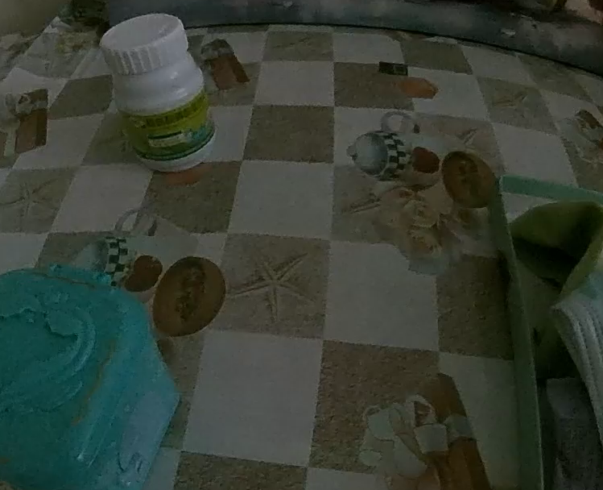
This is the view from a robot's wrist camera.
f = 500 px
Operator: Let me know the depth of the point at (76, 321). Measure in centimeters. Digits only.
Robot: 15.9
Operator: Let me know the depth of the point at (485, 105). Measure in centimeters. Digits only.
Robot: 38.5
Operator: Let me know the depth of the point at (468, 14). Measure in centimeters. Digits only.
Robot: 44.7
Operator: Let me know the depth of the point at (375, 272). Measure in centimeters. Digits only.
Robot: 28.2
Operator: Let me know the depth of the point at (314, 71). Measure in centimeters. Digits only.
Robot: 41.4
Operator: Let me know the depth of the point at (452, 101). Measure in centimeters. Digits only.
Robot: 38.7
